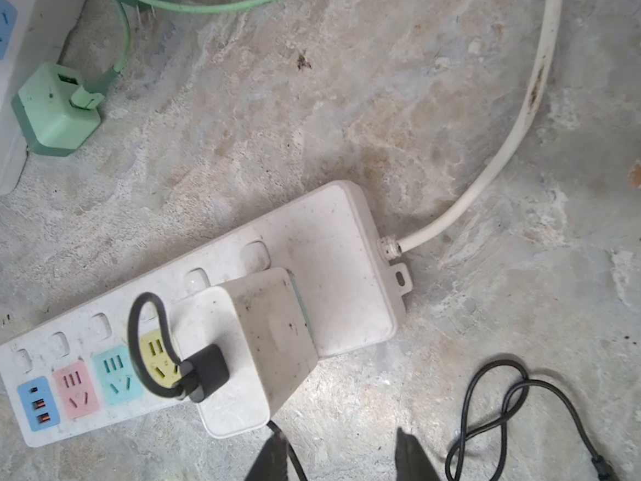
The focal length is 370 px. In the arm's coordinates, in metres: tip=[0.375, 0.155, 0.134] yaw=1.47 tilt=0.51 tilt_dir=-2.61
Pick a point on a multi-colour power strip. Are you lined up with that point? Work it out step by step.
Multi-colour power strip: pixel (333, 258)
Spot straight below the gripper: (412, 325)
Offset right in the picture ≈ -0.037 m
Offset up in the picture ≈ 0.037 m
Picture right, in the arm's axes = (cos(yaw), sin(yaw)) = (cos(1.47), sin(1.47)) = (0.101, 0.995)
Picture up, in the arm's axes = (-sin(yaw), cos(yaw)) = (-0.995, 0.101)
Move = offset right * picture right + offset up * picture up = -0.037 * (0.101, 0.995) + 0.037 * (-0.995, 0.101) = (-0.041, -0.033) m
New position = tip + move = (0.375, 0.155) + (-0.041, -0.033) = (0.334, 0.122) m
Length of the move = sqrt((-0.041)^2 + (-0.033)^2) = 0.053 m
Lined up (within 0.02 m)? 0.053 >= 0.02, so no
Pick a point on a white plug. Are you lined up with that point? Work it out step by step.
White plug: pixel (254, 349)
Spot straight below the gripper: (412, 325)
Offset right in the picture ≈ -0.051 m
Offset up in the picture ≈ 0.008 m (measured in the arm's xy plane; from this camera angle, the point appears below the landing spot)
Picture right, in the arm's axes = (cos(yaw), sin(yaw)) = (cos(1.47), sin(1.47)) = (0.101, 0.995)
Picture up, in the arm's axes = (-sin(yaw), cos(yaw)) = (-0.995, 0.101)
Move = offset right * picture right + offset up * picture up = -0.051 * (0.101, 0.995) + 0.008 * (-0.995, 0.101) = (-0.013, -0.050) m
New position = tip + move = (0.375, 0.155) + (-0.013, -0.050) = (0.362, 0.105) m
Length of the move = sqrt((-0.013)^2 + (-0.050)^2) = 0.052 m
Lined up (within 0.02 m)? 0.052 >= 0.02, so no
